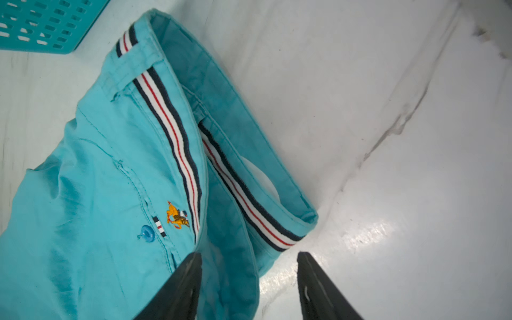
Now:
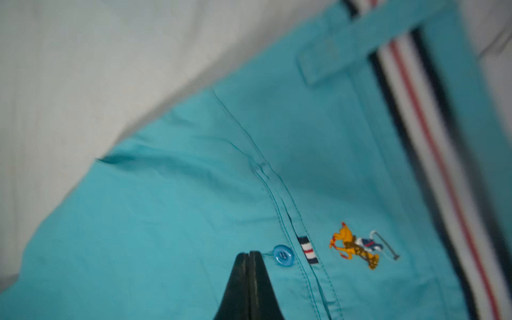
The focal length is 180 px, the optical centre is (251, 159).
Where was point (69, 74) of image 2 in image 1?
[54, 124]
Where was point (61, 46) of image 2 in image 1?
[47, 100]
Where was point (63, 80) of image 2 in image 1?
[48, 129]
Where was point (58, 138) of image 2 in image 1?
hidden
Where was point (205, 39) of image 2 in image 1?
hidden
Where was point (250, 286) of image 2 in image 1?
on the gripper
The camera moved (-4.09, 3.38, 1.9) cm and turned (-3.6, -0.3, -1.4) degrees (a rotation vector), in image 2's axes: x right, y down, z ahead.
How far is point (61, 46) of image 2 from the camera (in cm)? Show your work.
Match in image 1: (47, 100)
Lens distortion: small, but non-square pixels can throw off triangulation
Estimated depth ≈ 22.9 cm
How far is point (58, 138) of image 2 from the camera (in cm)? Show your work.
Match in image 1: hidden, so can't triangulate
Estimated depth ≈ 26.1 cm
